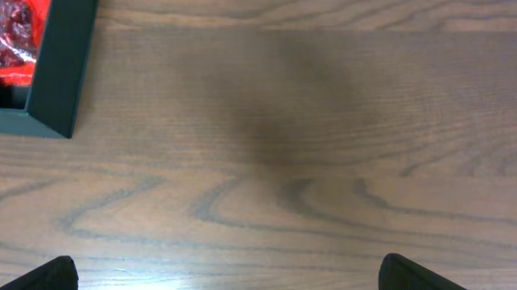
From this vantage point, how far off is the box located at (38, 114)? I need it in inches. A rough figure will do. approximately 11 inches
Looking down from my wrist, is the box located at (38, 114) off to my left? yes
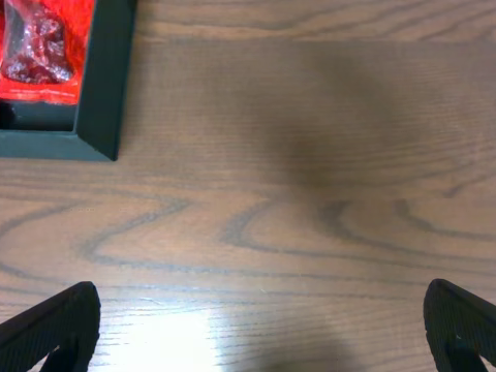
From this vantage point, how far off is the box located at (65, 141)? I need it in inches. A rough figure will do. approximately 11 inches
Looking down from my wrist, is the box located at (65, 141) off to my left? yes
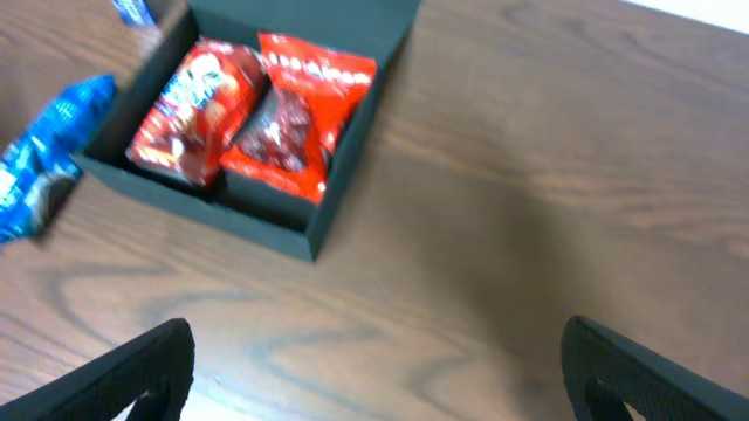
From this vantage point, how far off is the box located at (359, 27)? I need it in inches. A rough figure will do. approximately 18 inches
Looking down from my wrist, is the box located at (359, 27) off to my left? yes
